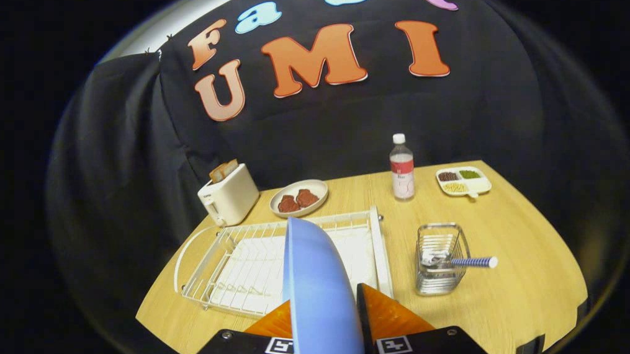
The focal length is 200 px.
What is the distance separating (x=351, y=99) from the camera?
25.25 inches

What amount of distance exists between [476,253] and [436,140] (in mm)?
499

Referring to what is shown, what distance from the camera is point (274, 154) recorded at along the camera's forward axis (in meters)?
0.830

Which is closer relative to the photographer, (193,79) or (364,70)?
(364,70)

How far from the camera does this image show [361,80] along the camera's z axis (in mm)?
597

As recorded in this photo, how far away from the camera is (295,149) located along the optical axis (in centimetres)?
79.3

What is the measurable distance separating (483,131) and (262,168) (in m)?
0.921

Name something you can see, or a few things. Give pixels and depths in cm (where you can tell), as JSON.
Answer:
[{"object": "spoon", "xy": [468, 261], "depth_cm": 16.4}, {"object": "white dish rack", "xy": [233, 269], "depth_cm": 42.1}, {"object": "blue plate", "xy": [319, 306], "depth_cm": 7.4}, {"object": "light wooden table", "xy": [524, 269]}, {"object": "wire basket", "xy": [441, 268]}]

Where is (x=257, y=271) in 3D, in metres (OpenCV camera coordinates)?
(-0.137, 0.236, 0.397)

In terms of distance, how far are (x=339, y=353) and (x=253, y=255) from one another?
0.451m

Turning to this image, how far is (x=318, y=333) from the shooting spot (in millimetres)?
59

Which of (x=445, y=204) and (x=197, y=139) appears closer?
(x=445, y=204)

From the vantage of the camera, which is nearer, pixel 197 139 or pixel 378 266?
pixel 378 266

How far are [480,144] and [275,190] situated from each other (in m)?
0.823

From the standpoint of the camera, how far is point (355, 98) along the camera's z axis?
0.635 m

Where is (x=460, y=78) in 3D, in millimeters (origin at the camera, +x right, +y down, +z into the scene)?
(472, -420, 483)

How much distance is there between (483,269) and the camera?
22.3 cm

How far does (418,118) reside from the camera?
1.990ft
